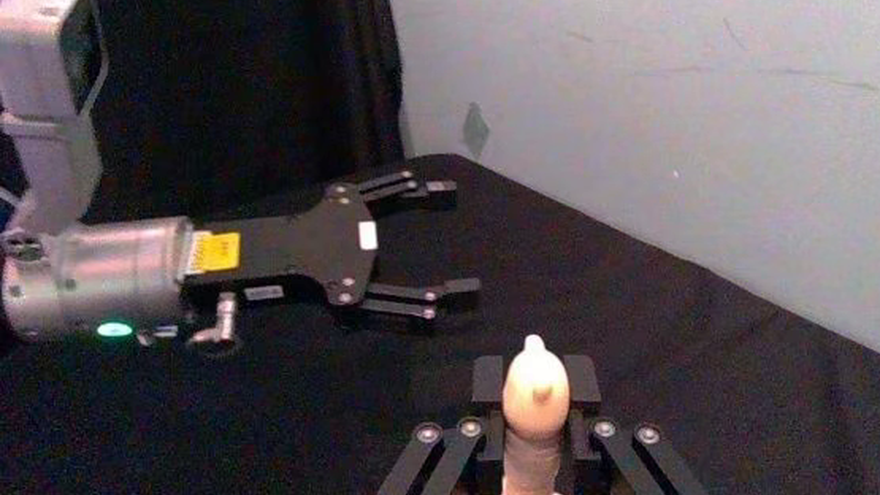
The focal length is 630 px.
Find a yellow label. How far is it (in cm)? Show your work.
Position in the image: (216, 253)
Endpoints: (196, 254), (239, 250)
Size in pixels = √((239 - 196)² + (254 - 250)²) = 43 px
Actual size ≈ 2.1 cm
Distance = focal length × actual size / size in pixels = 630 × 2.1 / 43 = 30.8 cm
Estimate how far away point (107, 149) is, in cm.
83.3
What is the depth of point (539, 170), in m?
0.712
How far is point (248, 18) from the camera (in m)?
0.888
